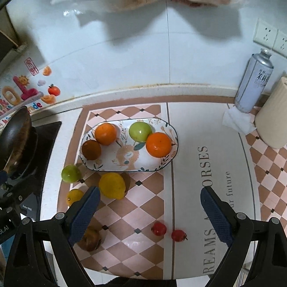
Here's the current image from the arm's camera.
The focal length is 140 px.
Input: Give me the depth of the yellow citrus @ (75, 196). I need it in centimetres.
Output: 27.3 cm
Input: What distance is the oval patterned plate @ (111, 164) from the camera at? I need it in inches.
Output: 13.5 in
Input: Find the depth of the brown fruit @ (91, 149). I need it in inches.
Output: 12.6 in
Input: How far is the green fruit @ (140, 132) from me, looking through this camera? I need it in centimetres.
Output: 32.8 cm
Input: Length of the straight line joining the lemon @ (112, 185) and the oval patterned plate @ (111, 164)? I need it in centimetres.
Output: 8.0 cm
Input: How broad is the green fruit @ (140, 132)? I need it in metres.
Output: 0.053 m
